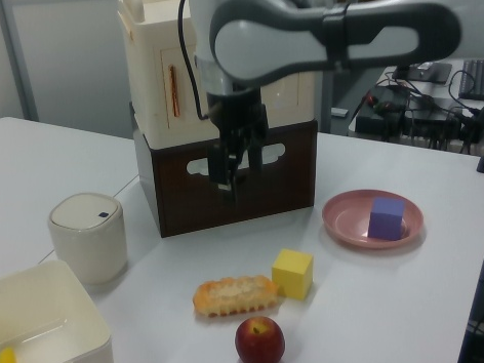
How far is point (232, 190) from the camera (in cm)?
90.3
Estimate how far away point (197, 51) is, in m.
0.819
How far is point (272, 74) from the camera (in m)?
0.679
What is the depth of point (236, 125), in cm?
85.5
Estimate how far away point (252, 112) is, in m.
0.851
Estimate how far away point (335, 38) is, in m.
0.626
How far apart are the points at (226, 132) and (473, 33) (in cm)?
35.3
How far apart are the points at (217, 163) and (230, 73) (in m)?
0.185
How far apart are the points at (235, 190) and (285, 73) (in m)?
0.262
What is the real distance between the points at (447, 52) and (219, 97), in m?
0.315
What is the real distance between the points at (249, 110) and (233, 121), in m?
0.027
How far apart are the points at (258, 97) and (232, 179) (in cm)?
12.0
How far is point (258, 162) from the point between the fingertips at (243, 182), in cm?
4.5
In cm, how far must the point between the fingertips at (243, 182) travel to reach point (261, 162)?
4.7
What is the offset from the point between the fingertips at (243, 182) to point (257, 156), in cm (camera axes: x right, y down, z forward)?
2.4, -4.0, 1.5
